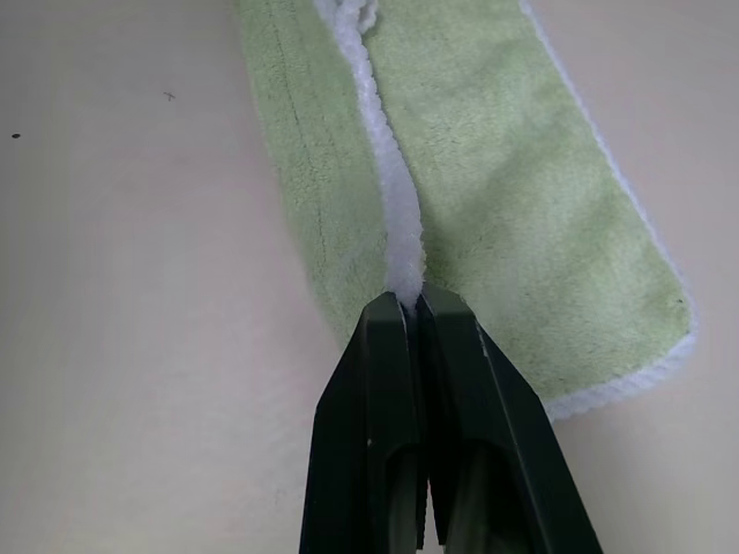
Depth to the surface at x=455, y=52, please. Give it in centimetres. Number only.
23.5
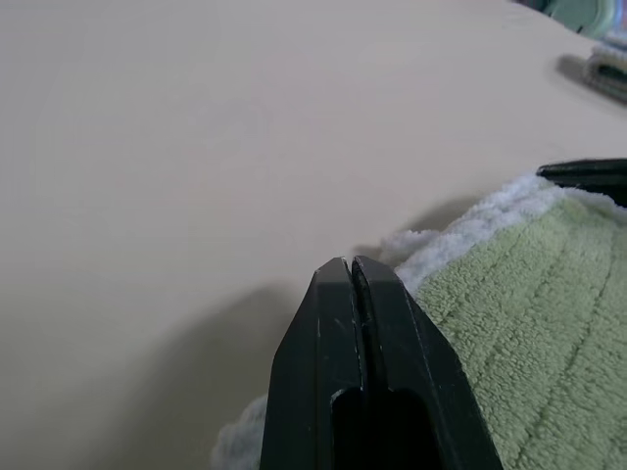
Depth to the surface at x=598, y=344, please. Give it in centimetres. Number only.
9.4
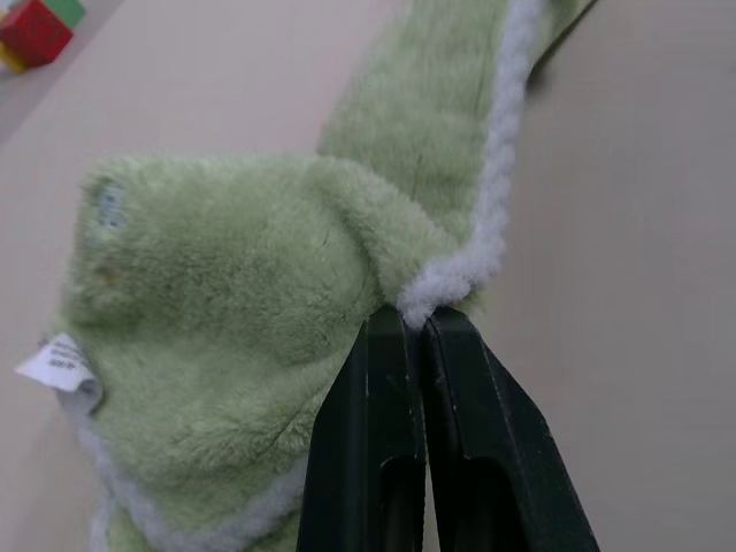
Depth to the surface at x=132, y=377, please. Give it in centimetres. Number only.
11.7
